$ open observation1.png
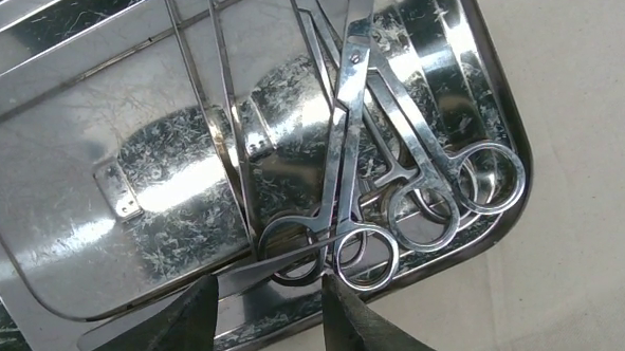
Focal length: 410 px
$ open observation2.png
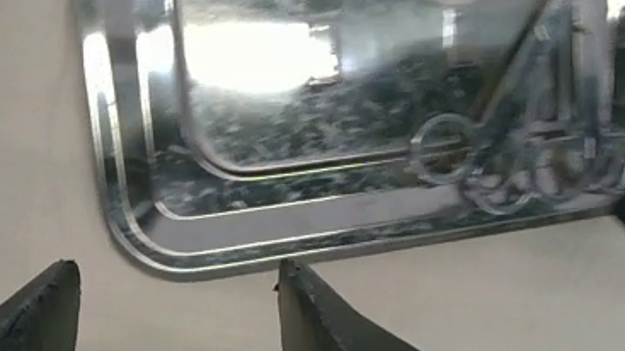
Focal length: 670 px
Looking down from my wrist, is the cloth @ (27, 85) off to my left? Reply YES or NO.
YES.
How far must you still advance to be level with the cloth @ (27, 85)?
0.105 meters.
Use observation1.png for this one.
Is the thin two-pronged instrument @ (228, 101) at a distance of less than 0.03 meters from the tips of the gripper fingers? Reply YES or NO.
NO.
